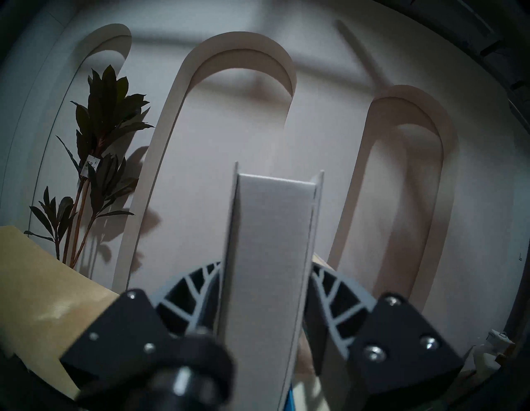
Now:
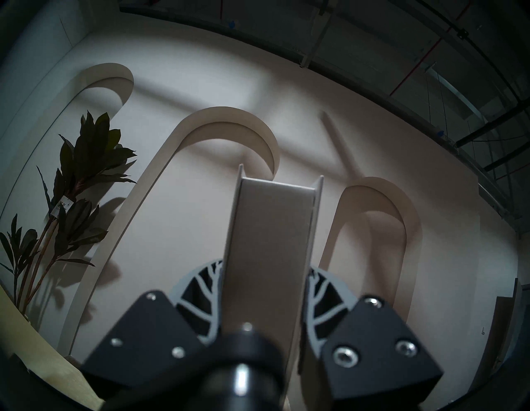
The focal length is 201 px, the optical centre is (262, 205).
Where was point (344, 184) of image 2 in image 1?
[371, 95]
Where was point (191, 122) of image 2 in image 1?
[196, 57]
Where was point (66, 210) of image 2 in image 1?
[95, 169]
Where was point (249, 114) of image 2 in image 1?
[256, 35]
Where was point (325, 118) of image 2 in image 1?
[341, 26]
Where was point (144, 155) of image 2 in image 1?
[157, 101]
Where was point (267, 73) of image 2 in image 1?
out of view
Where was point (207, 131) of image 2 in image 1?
[215, 63]
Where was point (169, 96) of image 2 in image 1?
[168, 37]
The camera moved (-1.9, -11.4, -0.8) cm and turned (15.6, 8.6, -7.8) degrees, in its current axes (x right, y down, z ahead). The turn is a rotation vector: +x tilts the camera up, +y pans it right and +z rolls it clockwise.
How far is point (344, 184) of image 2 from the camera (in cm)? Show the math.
In image 1: (371, 95)
Lens distortion: too large to triangulate
Depth by eye ≈ 148.0 cm
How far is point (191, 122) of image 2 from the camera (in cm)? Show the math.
In image 1: (196, 57)
Lens distortion: too large to triangulate
Depth by eye ≈ 151.7 cm
